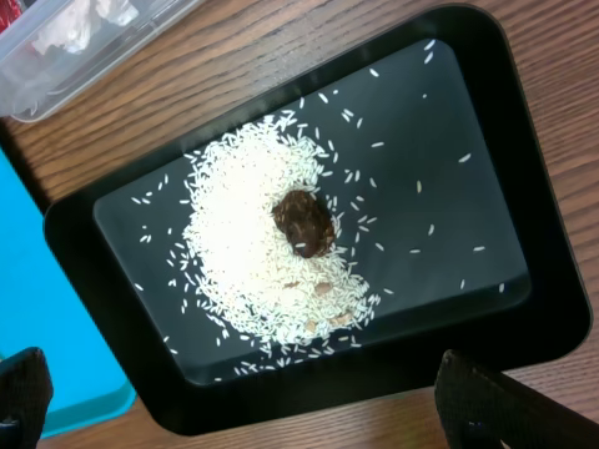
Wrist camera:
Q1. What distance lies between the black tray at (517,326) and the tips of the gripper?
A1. Roughly 8.6in

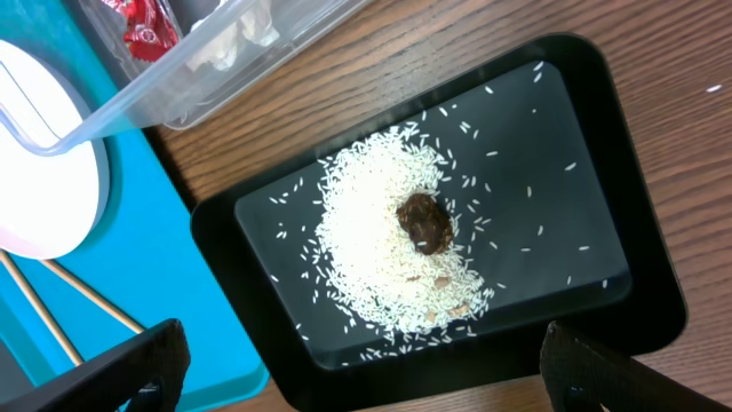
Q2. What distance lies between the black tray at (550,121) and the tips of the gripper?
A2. Roughly 7.4in

